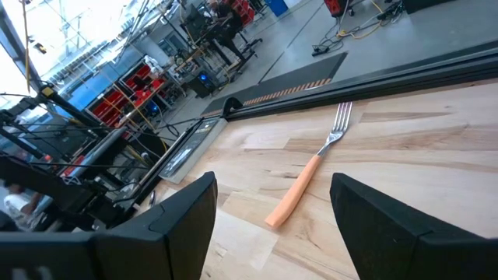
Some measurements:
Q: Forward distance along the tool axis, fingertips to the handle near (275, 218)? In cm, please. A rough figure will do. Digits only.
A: 15
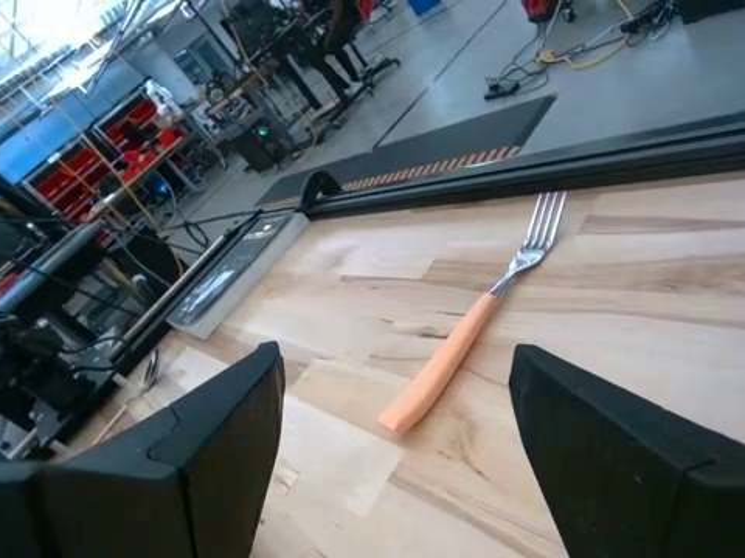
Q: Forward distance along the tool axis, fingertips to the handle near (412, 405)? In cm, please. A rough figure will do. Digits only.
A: 16
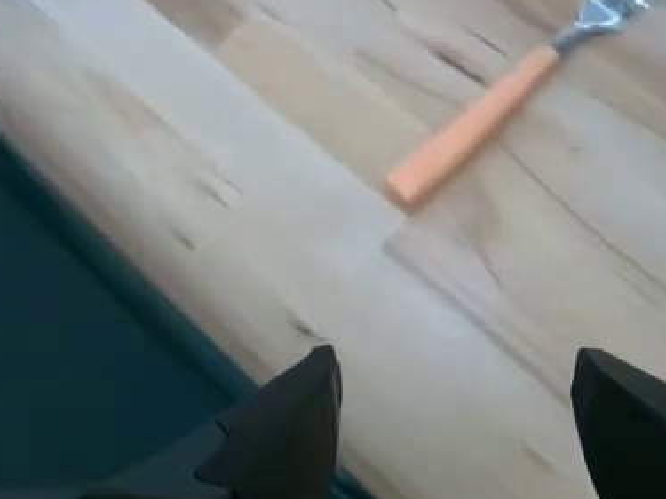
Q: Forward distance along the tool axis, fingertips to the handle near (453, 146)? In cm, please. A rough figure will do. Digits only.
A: 19
